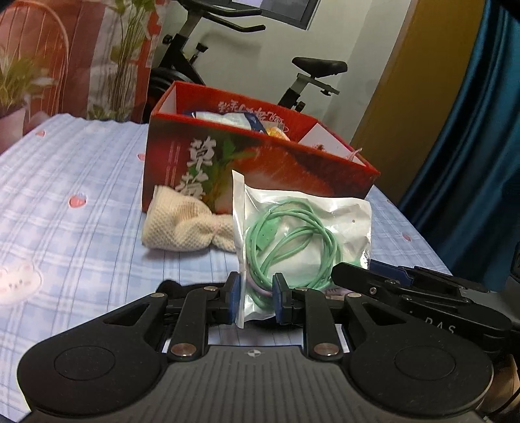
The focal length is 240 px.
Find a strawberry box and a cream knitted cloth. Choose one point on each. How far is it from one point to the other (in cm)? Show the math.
Strawberry box: pixel (192, 156), depth ≈ 24.6 cm
Cream knitted cloth: pixel (179, 222), depth ≈ 24.4 cm
Gap across the image ≈ 7.1 cm
Depth gap = 24.6 - 24.4 = 0.2 cm
Straight-line distance = √(gap across the image² + depth gap²) = √(7.1² + 0.2²) = 7.1 cm
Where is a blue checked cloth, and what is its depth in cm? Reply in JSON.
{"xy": [87, 253], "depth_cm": 20.7}
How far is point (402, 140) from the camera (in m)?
0.73
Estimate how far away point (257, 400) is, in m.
0.04
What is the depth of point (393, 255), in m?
0.39
